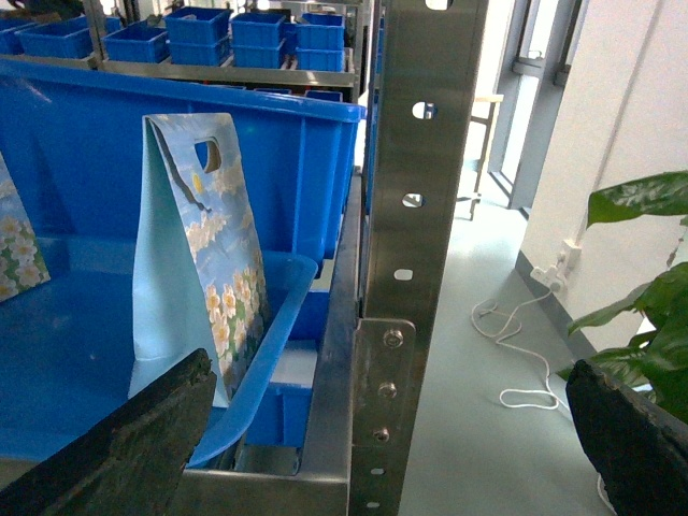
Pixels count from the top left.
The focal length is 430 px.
Check whether the gift bag near (204, 252) sits less than 3 inches away from the jaw tips. Reply YES or NO.
NO.
In order to align with the steel post near (424, 161), should the arm translate left or right?
Right.
how far in front of the tool tip is the steel post near (424, 161), along the approach
No need to be exact.
6 inches.
